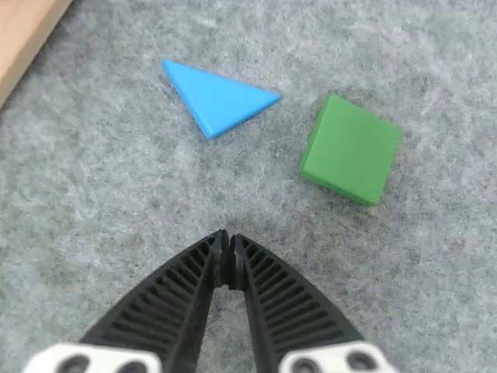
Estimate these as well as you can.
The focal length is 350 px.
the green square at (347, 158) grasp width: 36 millimeters
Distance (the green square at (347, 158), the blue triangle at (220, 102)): 56 millimeters
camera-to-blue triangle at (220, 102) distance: 136 millimeters
